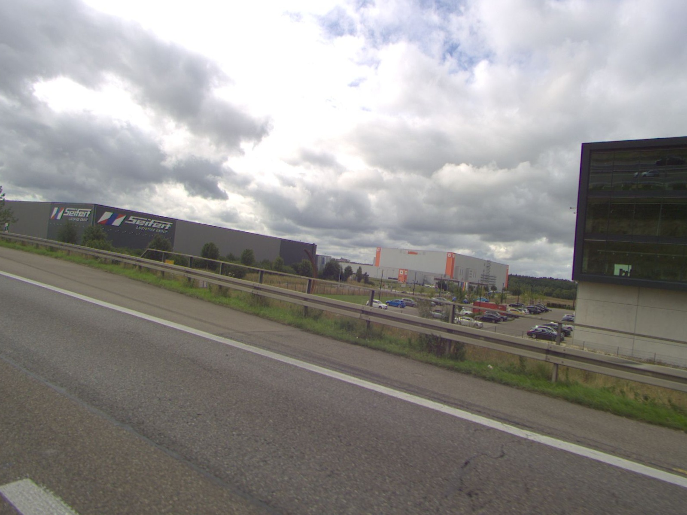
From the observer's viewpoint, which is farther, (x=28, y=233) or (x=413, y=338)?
(x=28, y=233)

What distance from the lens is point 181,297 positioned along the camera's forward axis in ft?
41.8

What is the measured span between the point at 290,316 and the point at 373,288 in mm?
2490

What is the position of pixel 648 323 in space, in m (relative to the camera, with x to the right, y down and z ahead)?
(37.18, 7.80, 50.10)

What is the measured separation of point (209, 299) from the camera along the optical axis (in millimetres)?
12819

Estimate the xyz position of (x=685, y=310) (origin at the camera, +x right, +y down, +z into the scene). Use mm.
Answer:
(40226, 6012, 48080)

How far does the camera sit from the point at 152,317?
8.47 metres

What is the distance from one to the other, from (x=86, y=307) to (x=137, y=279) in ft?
26.2

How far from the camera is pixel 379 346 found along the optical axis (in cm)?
870

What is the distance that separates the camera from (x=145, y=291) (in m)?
12.9

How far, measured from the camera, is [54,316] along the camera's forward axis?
24.0ft

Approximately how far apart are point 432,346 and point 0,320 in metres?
7.30

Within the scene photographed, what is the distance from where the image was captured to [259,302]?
12.1 metres

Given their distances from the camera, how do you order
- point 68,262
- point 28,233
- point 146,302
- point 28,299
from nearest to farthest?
point 28,299
point 146,302
point 68,262
point 28,233

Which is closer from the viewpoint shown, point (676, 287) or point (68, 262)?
point (68, 262)

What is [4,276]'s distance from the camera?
467 inches

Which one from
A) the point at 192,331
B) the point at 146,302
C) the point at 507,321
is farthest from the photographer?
the point at 507,321

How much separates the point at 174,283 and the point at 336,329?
7.81 m

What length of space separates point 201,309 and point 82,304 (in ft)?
8.34

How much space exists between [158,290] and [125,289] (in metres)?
1.10

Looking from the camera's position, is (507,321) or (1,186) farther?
(507,321)

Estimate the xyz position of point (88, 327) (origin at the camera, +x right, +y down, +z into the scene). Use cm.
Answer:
(-402, 107, 682)

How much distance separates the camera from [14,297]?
8730mm
